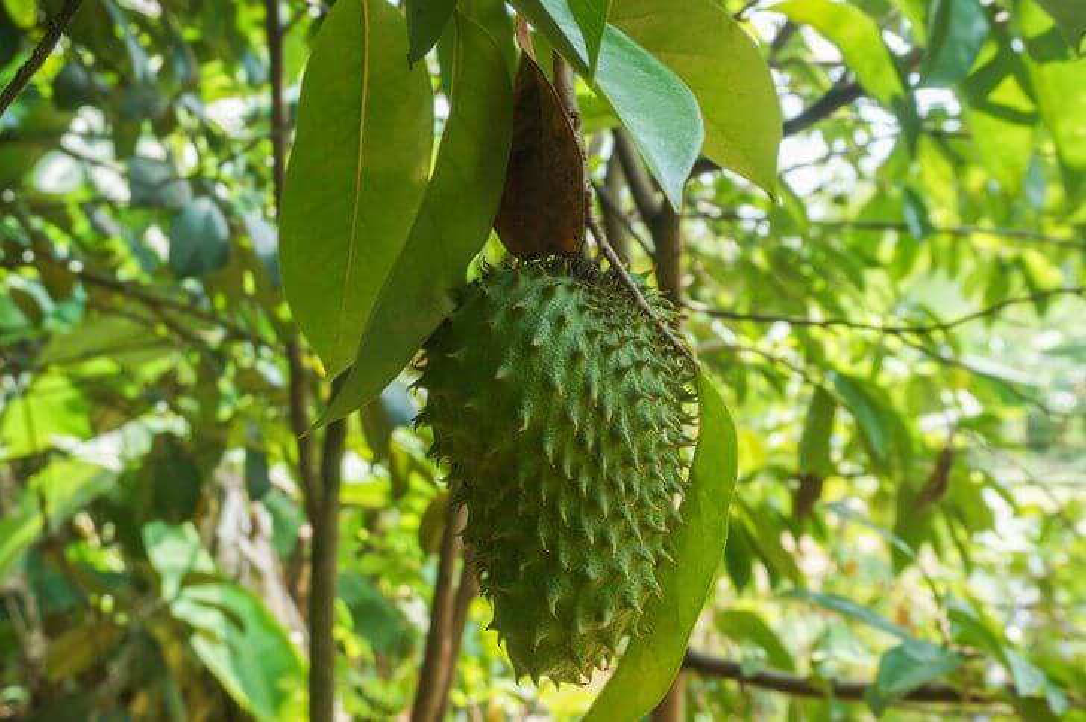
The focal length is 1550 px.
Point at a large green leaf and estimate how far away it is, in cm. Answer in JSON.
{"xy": [440, 221], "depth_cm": 59.9}
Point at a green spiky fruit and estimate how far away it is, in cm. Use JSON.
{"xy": [561, 454], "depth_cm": 60.5}
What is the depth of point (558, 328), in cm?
60.9
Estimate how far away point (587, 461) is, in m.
0.609
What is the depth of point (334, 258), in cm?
60.7
